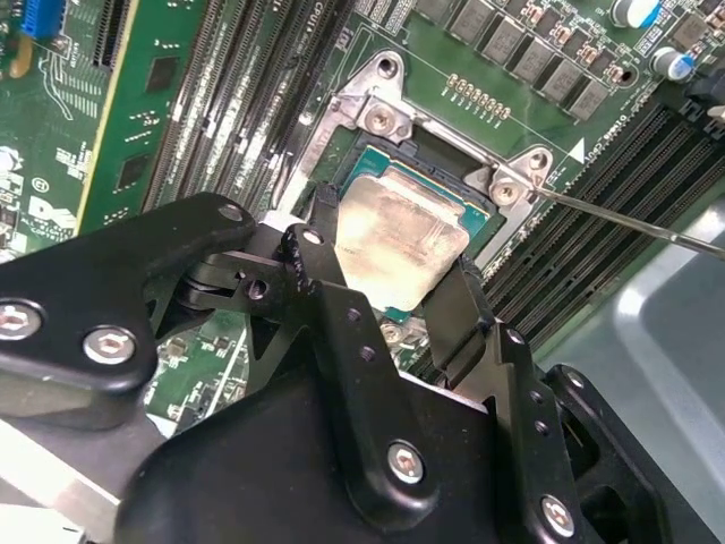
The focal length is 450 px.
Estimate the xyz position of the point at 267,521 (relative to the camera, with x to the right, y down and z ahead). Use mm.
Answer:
(-11, 30, 53)

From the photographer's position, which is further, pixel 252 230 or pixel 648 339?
pixel 648 339

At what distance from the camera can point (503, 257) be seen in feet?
0.533

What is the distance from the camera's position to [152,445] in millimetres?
60

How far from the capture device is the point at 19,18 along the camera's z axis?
0.362 ft

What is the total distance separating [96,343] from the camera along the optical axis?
0.195 ft

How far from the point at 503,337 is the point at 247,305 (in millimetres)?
65

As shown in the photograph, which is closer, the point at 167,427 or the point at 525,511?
the point at 525,511

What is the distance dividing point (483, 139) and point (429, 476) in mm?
106

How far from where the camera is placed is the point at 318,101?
0.132m

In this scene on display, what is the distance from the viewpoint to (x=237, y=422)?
0.063 m

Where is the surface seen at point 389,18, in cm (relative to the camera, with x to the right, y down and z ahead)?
(0.8, -6.7, 12.0)

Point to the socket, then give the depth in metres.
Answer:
(381,110), 0.127 metres

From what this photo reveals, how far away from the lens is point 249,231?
105 millimetres

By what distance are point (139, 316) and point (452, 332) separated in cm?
9.1

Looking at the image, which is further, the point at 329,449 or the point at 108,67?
the point at 108,67

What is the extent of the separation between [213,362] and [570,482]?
0.512 feet

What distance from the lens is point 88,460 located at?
5.5cm
